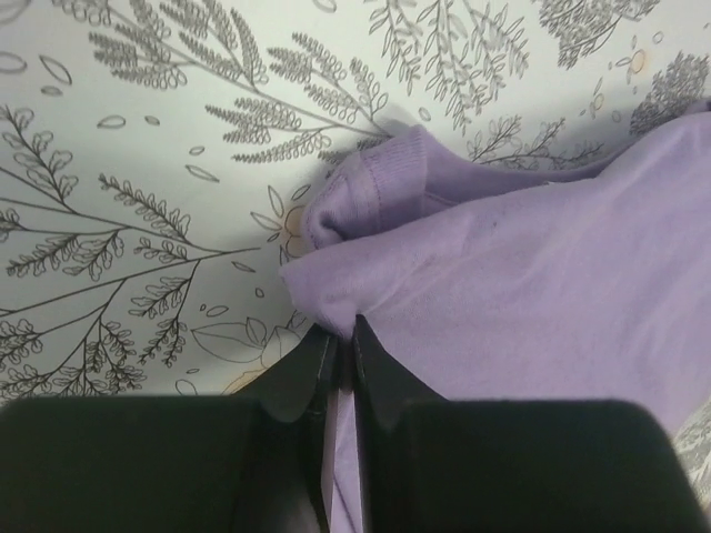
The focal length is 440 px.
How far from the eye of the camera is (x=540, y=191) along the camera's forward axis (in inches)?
6.69

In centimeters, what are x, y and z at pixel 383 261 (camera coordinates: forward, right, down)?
(14.0, 1.2, -0.3)

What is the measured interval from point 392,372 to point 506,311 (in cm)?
11.2

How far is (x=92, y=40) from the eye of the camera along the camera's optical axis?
0.095 metres

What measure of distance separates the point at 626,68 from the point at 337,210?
144 millimetres

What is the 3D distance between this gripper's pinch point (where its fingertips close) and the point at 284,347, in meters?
0.022

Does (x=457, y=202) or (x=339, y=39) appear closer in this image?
(x=339, y=39)

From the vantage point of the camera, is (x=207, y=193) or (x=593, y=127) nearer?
(x=207, y=193)

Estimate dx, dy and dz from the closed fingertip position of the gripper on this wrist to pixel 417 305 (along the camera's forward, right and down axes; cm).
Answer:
(1.1, 2.7, -0.5)

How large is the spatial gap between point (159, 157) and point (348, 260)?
2.36 inches

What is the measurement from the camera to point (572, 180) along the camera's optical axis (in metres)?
0.188

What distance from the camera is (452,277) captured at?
0.164 metres

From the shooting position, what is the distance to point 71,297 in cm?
11.3

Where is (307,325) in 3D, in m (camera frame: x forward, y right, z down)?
(0.153, -0.014, 0.019)

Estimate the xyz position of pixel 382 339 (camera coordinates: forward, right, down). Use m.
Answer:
(0.159, 0.013, 0.025)

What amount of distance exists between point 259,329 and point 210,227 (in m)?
0.039

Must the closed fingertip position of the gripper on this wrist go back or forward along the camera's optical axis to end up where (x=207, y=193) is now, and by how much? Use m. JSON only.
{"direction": "back", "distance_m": 0.030}

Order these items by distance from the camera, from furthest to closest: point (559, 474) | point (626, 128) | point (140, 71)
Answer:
point (626, 128) → point (140, 71) → point (559, 474)

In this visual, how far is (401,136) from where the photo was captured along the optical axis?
140mm

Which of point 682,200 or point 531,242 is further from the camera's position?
point 682,200

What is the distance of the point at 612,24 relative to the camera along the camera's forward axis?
0.552ft

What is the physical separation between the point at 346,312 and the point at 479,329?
0.250 ft

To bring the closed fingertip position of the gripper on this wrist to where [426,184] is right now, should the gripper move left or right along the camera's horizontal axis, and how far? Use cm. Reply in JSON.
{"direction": "right", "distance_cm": 2.9}

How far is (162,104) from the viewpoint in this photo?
10.7cm

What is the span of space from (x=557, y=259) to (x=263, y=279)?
0.132 metres

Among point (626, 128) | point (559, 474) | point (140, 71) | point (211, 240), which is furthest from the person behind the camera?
point (626, 128)

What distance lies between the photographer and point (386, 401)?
76 mm
